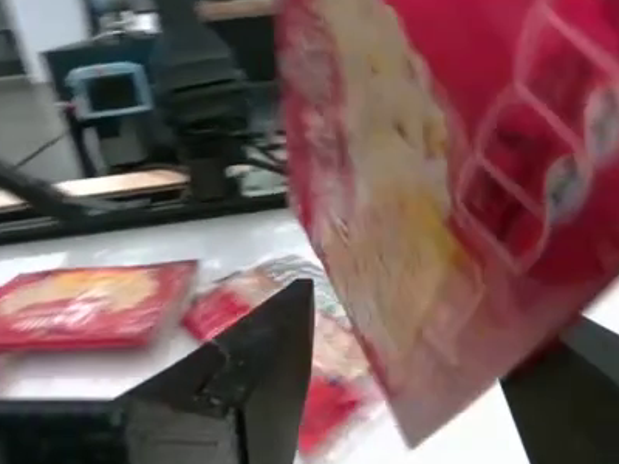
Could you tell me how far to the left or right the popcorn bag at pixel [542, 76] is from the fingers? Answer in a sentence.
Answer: My estimate is 1.3 centimeters right.
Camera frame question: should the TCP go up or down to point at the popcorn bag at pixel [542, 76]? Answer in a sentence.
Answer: Move the hand up.
